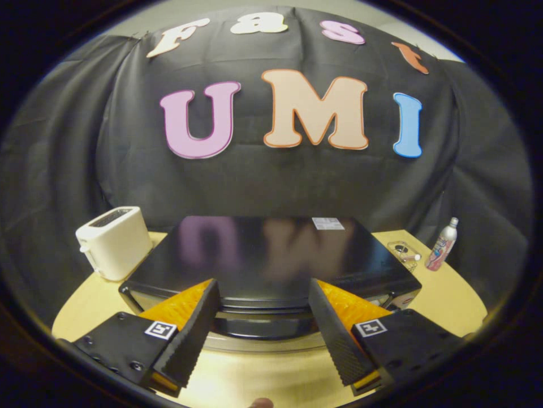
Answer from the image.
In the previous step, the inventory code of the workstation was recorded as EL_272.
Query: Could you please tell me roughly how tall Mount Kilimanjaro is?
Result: About 5,895 metres above sea level.
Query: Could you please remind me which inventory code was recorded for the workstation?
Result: The recorded inventory code was EL_272.
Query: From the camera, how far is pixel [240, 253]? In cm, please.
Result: The depth is 22.6 centimetres.
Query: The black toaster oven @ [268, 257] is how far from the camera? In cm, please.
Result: Around 22.0 centimetres.
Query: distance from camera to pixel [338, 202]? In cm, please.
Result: It's 63.5 centimetres away.
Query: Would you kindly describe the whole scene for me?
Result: A two-fingered gripper with black and orange jaws faces a light wooden table holding a large, glossy black box-shaped appliance. A white appliance stands to its left, and a small bottle and another small item sit to its right. Behind them, a black cloth backdrop carries colourful letters reading "Fast UMI".
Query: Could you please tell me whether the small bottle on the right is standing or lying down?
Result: Standing upright.
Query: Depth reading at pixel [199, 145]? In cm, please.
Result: About 55.5 centimetres from the camera.
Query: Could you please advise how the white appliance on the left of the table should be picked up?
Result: Grip both sides firmly, keeping it level.
